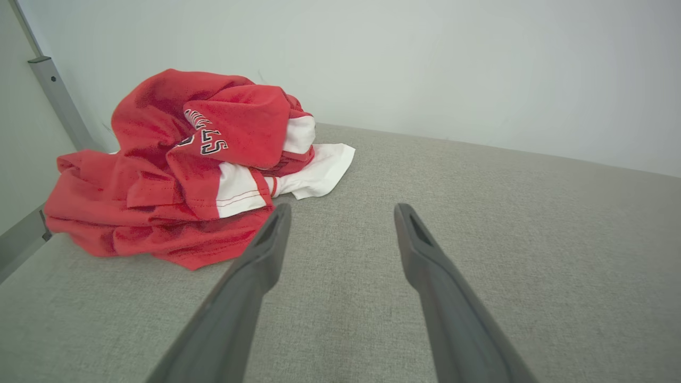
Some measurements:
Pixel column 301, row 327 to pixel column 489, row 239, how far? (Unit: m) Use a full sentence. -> Between pixel column 301, row 327 and pixel column 489, row 239, the distance is 0.191 m.
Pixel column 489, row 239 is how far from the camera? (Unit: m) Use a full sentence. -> In camera coordinates, pixel column 489, row 239 has a depth of 0.248 m.
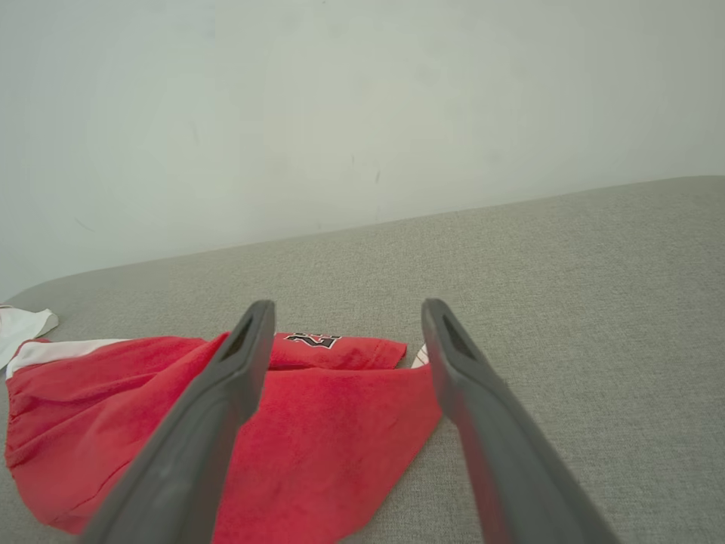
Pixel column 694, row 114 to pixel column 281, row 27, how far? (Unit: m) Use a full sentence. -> Between pixel column 694, row 114 and pixel column 281, row 27, the distance is 0.565 m.
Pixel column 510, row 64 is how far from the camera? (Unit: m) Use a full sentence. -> In camera coordinates, pixel column 510, row 64 has a depth of 0.471 m.
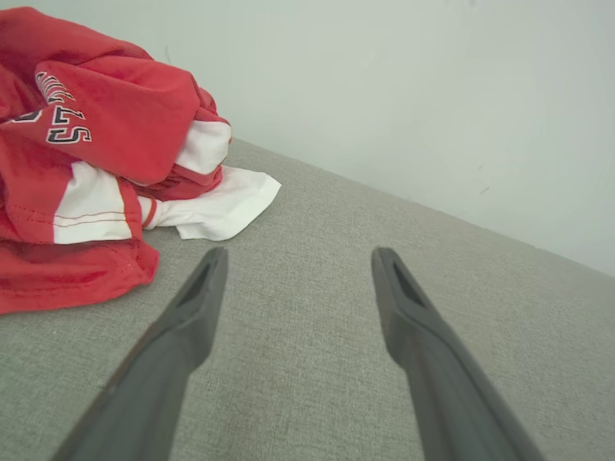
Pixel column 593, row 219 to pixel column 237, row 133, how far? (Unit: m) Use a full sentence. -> Between pixel column 593, row 219 and pixel column 237, row 133, the distance is 0.642 m.
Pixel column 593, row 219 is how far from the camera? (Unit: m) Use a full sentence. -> In camera coordinates, pixel column 593, row 219 has a depth of 0.646 m.
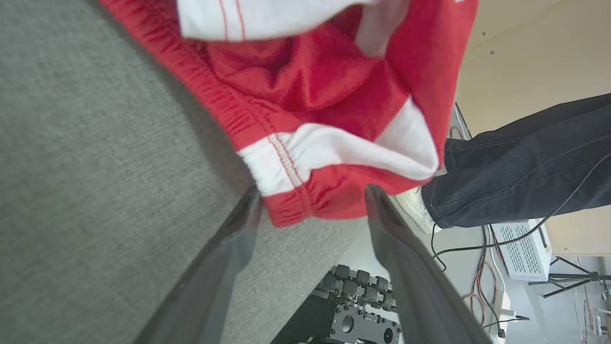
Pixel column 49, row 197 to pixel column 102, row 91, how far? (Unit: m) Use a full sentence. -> Between pixel column 49, row 197 and pixel column 102, row 91, the distance is 0.039 m.
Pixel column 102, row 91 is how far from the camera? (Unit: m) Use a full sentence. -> In camera coordinates, pixel column 102, row 91 has a depth of 0.088 m.
